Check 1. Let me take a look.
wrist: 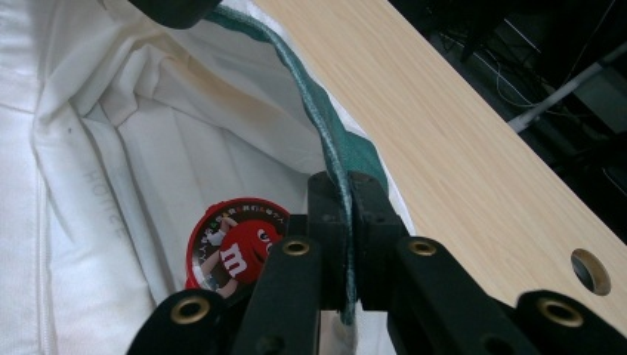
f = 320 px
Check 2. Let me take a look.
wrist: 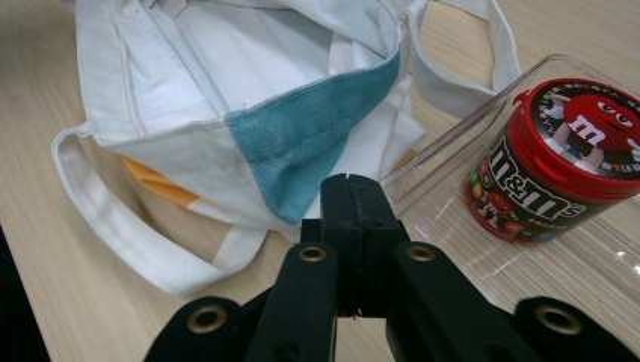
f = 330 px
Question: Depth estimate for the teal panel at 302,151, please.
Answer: 14.3cm

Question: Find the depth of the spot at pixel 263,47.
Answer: 29.7cm

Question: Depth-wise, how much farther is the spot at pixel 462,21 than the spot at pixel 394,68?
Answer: 17.2cm

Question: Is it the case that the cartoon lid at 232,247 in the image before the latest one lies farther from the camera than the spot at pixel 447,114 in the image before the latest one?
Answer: no

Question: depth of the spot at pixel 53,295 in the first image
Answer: 18.4cm

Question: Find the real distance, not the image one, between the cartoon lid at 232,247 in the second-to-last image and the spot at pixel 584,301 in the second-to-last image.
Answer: 36.6cm

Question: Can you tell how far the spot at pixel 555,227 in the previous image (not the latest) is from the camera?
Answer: 36.2cm

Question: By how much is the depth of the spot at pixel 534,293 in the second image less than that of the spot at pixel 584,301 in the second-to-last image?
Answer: 13.5cm

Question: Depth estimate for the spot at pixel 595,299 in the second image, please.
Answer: 18.8cm

